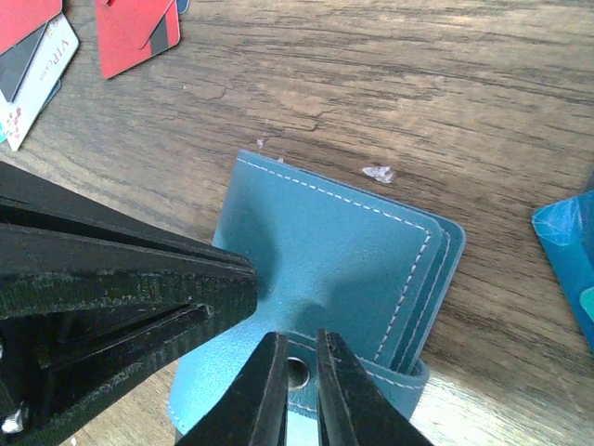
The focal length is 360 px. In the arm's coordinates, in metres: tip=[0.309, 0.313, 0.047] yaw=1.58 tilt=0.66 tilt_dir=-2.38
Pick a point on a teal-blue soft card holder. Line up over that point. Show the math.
Teal-blue soft card holder: pixel (351, 262)
Spot straight below the gripper: (301, 353)
Error right in the image ≈ 0.010 m
Error up in the image ≈ 0.023 m
Image right, in the arm's axes = (cos(yaw), sin(yaw)) = (cos(1.58), sin(1.58)) = (-0.009, 1.000)
Image up, in the arm's axes = (-sin(yaw), cos(yaw)) = (-1.000, -0.009)
Move = error right × image right + error up × image up = 0.010 × (-0.009, 1.000) + 0.023 × (-1.000, -0.009) = (-0.023, 0.010) m
New position = tip + move = (0.309, 0.313) + (-0.023, 0.010) = (0.286, 0.323) m
Distance to move = √((-0.023)² + 0.010²) = 0.025 m
Already lined up (within 0.02 m)? 0.025 ≥ 0.02, so no
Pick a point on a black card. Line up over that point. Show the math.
Black card: pixel (15, 60)
Spot straight below the gripper: (301, 353)
Error right in the image ≈ -0.208 m
Error up in the image ≈ 0.136 m
Image right, in the arm's axes = (cos(yaw), sin(yaw)) = (cos(1.58), sin(1.58)) = (-0.009, 1.000)
Image up, in the arm's axes = (-sin(yaw), cos(yaw)) = (-1.000, -0.009)
Move = error right × image right + error up × image up = -0.208 × (-0.009, 1.000) + 0.136 × (-1.000, -0.009) = (-0.134, -0.209) m
New position = tip + move = (0.309, 0.313) + (-0.134, -0.209) = (0.175, 0.104) m
Distance to move = √((-0.134)² + (-0.209)²) = 0.248 m
Already lined up (within 0.02 m)? 0.248 ≥ 0.02, so no
